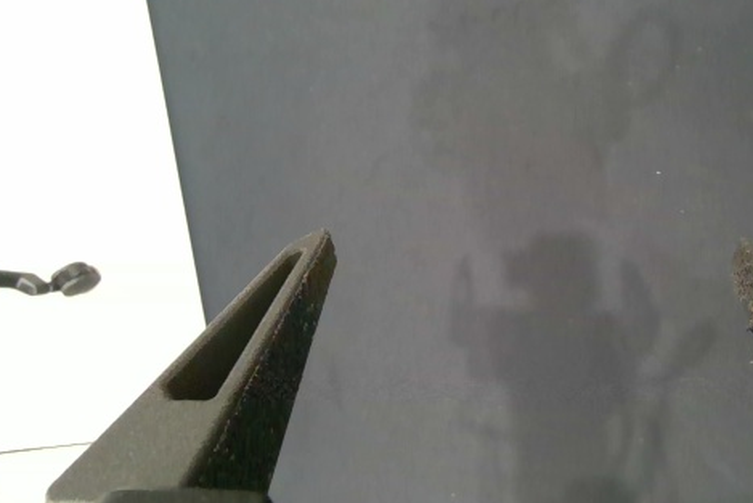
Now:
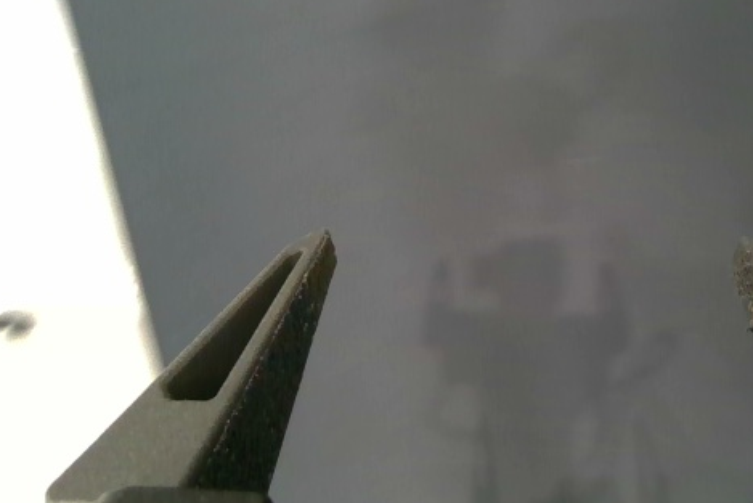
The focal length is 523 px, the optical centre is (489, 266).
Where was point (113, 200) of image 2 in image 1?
[174, 181]
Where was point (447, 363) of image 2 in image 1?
[477, 354]
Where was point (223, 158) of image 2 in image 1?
[277, 147]
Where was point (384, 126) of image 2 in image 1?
[429, 122]
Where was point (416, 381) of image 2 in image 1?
[446, 369]
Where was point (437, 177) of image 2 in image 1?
[477, 174]
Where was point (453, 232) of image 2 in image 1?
[490, 227]
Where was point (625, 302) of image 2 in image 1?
[654, 306]
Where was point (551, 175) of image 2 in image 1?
[588, 178]
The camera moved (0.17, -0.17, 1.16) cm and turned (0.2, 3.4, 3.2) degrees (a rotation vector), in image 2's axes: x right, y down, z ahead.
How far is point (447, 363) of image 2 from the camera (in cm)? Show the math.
Same point in image 1: (477, 354)
Lens distortion: small
Corrected for the turn = (477, 354) rotated by (-0.2, -3.4, -3.2) degrees = (451, 358)
Disparity in y = 358 - 363 = -5 px, too small to triangulate
Depth ~ 35.3 cm
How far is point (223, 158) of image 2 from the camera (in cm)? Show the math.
Same point in image 1: (277, 147)
Lens distortion: small
Corrected for the turn = (277, 147) rotated by (-0.2, -3.4, -3.2) degrees = (234, 159)
Disparity in x = 234 - 223 = 11 px
Pixels from centre = 234 - 489 = -255 px
Depth = (focal length * move right - pixels from centre * move ahead) / disparity = (523 * 0.17 - (-255) * 1.16) / 11 = (88.91 - (-295.8)) / 11 = 384.71 / 11 = 35.0 cm
